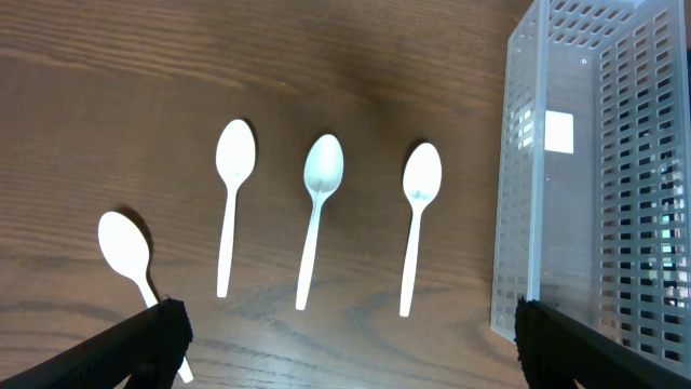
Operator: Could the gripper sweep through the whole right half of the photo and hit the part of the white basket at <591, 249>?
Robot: yes
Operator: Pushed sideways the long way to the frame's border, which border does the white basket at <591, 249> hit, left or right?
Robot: left
